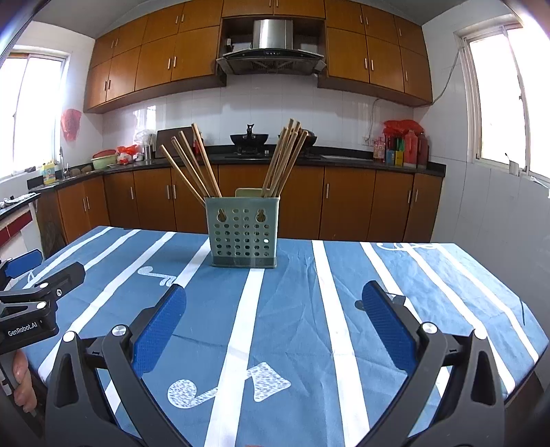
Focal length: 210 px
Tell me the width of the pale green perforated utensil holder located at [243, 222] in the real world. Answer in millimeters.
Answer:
123 mm.
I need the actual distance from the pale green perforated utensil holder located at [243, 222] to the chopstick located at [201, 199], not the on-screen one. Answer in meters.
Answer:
0.085 m.
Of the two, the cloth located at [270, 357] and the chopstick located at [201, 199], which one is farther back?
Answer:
The chopstick.
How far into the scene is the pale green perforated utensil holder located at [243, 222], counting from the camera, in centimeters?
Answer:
36.3 cm.
